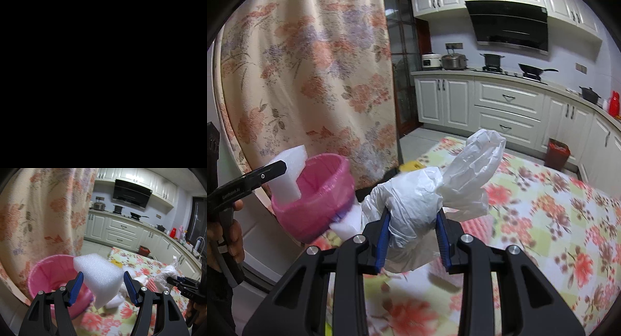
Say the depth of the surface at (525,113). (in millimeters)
Close to 1187 mm.
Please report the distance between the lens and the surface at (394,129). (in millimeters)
718 mm.
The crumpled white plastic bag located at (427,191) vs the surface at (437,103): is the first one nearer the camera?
Yes
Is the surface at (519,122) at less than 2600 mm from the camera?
Yes
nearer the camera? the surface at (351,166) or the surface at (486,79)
The surface at (351,166) sits closer.
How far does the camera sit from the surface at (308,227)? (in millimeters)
Estimated at 276 mm.
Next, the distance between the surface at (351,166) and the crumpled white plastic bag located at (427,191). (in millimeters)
Just about 509 mm.
